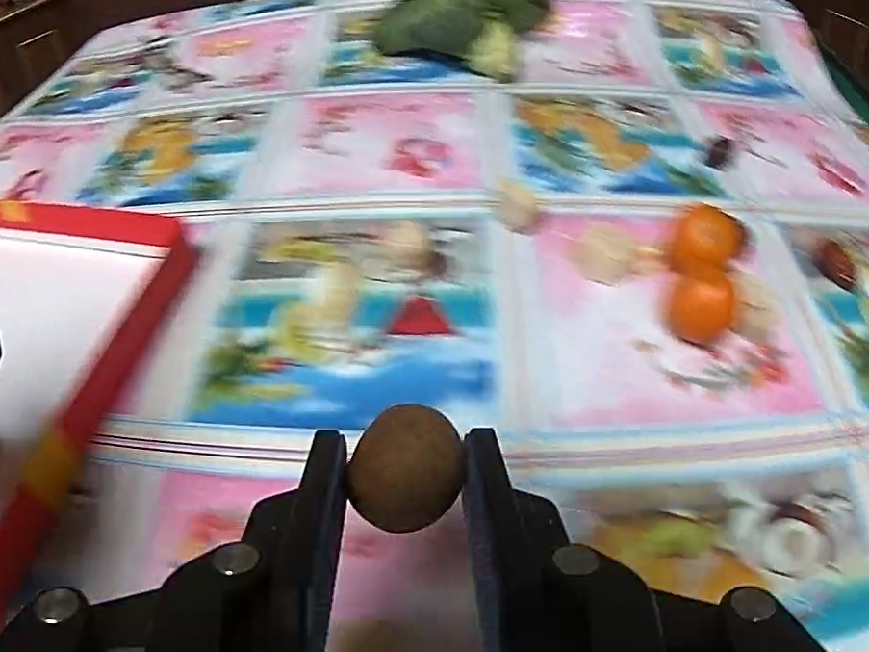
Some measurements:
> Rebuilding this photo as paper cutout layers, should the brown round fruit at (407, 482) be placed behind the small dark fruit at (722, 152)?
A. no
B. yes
A
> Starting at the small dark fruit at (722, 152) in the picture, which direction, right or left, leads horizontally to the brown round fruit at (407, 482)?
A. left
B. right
A
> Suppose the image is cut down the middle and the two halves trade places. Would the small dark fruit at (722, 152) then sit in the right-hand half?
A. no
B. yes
A
